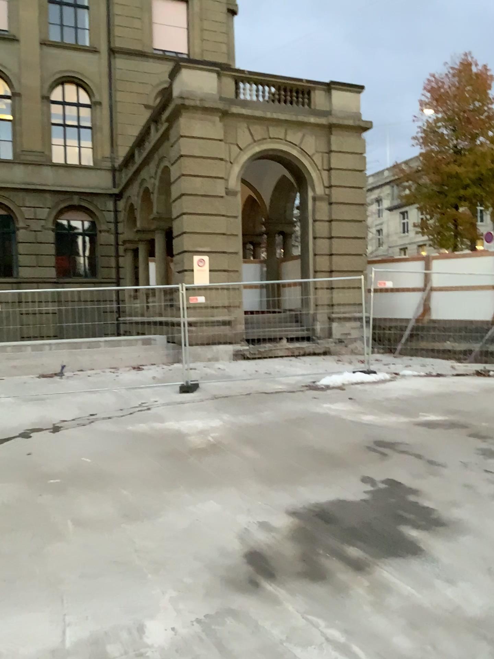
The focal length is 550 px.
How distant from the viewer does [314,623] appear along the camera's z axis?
102 inches

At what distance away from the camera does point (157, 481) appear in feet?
15.6

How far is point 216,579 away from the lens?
120 inches

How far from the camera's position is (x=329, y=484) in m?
4.54

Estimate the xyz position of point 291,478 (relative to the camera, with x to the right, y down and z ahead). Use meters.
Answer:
(0.39, 1.35, 4.71)

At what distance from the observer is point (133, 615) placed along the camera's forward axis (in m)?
2.72

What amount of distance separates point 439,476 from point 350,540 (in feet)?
4.93

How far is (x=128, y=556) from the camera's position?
3377 millimetres

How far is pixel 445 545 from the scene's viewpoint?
3.33m

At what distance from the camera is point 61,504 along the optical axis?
4.30m

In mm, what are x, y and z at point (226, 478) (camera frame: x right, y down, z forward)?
(-170, 1365, 4773)

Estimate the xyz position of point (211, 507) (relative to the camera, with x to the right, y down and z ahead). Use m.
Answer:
(-0.26, 1.40, 4.13)

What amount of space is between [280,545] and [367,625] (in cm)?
94

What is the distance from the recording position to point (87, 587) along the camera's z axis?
302 cm
